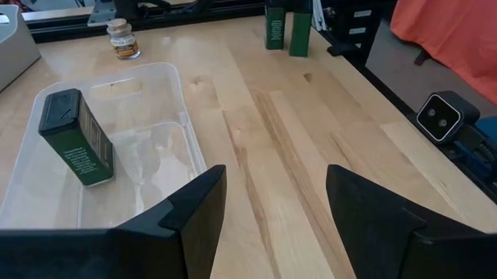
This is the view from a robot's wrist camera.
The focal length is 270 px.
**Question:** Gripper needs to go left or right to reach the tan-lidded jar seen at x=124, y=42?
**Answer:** left

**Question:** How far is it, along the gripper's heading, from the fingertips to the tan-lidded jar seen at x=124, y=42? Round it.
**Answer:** about 38 cm

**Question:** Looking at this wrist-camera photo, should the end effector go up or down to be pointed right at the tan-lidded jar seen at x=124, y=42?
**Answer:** up

